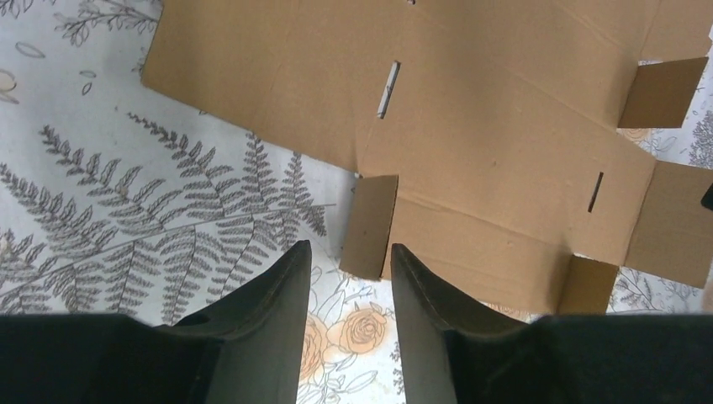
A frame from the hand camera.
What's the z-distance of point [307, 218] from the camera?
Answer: 17.8 cm.
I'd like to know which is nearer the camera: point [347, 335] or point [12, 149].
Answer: Point [12, 149].
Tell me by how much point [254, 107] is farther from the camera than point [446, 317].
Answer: 8.4 cm.
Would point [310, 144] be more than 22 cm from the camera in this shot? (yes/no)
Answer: No.
